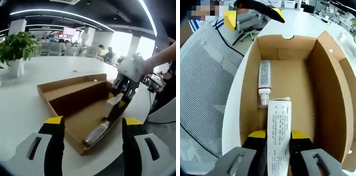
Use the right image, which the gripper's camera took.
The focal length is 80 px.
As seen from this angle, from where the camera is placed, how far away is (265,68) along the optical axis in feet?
0.608

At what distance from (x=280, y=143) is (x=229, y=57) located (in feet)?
0.870

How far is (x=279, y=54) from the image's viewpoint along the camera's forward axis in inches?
7.83

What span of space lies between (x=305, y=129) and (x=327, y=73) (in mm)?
134

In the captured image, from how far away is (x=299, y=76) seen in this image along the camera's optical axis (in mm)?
194

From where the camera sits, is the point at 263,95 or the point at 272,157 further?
the point at 263,95

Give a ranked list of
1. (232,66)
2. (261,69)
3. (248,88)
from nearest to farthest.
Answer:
(248,88) < (261,69) < (232,66)

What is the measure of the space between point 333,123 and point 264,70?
0.623 ft

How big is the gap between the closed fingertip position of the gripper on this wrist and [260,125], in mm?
62

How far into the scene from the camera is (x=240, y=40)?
1.601 meters

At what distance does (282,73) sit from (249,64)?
9.7 cm

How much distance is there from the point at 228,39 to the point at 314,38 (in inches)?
77.18

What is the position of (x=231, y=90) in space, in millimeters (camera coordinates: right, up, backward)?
(-107, -5, -209)

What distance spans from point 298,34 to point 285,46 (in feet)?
0.728

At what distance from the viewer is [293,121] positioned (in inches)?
6.00

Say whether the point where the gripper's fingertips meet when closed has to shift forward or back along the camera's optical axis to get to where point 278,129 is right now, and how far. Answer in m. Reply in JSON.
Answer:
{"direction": "back", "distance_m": 0.044}

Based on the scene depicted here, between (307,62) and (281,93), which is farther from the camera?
(307,62)

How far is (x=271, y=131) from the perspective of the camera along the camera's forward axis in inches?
2.99

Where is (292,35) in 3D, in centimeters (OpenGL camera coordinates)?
(10.5, 25.0, -29.1)

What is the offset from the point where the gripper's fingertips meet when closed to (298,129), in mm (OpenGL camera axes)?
(37, -26, -24)

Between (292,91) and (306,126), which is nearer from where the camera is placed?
(306,126)

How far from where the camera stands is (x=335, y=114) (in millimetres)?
94

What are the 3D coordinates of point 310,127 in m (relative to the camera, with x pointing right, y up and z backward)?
(0.095, -0.090, -0.141)

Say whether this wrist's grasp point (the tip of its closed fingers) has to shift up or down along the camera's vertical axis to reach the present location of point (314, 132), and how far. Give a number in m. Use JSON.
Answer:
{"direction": "down", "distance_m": 0.038}

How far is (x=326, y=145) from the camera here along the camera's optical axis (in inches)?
3.85

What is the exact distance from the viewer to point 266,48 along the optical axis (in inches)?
7.13

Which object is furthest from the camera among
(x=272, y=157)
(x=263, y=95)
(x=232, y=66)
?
(x=232, y=66)
